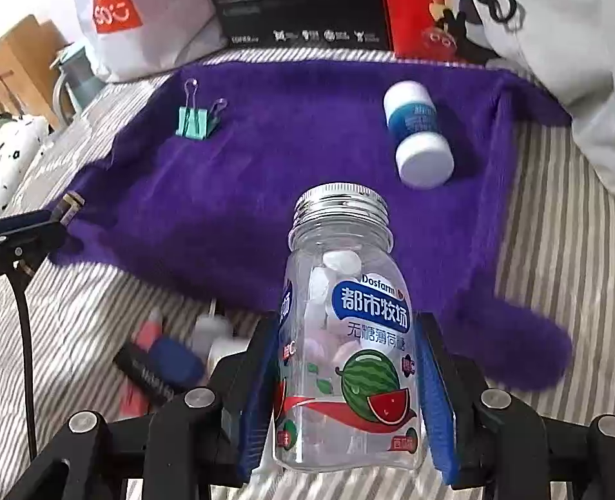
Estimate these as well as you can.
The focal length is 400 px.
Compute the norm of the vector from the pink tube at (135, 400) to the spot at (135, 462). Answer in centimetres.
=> 17.1
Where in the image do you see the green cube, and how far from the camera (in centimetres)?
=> not visible
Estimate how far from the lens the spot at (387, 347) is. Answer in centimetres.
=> 9.8
